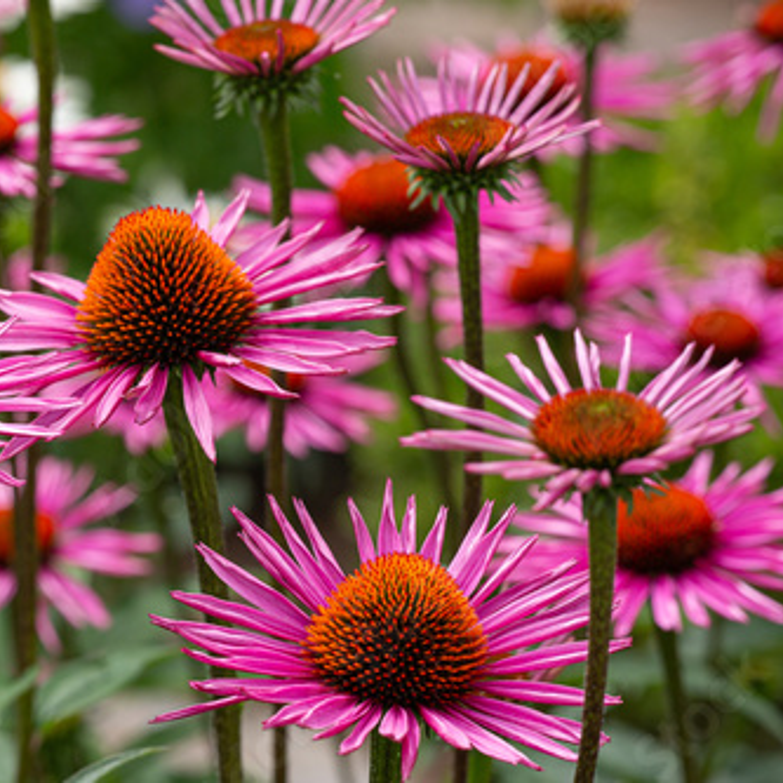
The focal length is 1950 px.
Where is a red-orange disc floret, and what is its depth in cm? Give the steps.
Position in the image: (398, 636)
Edges: (309, 626), (485, 645)
Apparent size = √((485 − 309)² + (645 − 626)²) = 177 px
Real size ≈ 3.5 cm
Depth = focal length × real size / apparent size = 1950 × 3.5 / 177 = 38.6 cm
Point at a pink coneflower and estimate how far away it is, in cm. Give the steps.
Position in the image: (393, 638)
Edges: (154, 619), (619, 647)
Apparent size = √((619 − 154)² + (647 − 619)²) = 466 px
Real size ≈ 9.2 cm
Depth = focal length × real size / apparent size = 1950 × 9.2 / 466 = 38.5 cm
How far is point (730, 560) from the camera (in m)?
0.498
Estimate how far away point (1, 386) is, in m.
0.402
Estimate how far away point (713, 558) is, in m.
0.503
